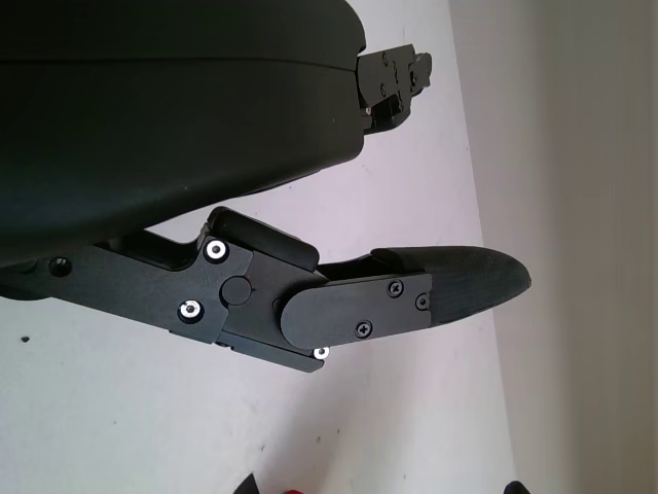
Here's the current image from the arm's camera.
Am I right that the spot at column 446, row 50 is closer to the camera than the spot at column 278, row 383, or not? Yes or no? No.
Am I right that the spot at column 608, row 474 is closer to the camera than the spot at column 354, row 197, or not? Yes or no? No.
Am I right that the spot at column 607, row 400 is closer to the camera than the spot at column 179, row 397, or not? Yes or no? No.
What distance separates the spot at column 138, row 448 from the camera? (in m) 0.185 m.
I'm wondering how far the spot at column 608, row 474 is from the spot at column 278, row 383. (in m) 0.578 m.
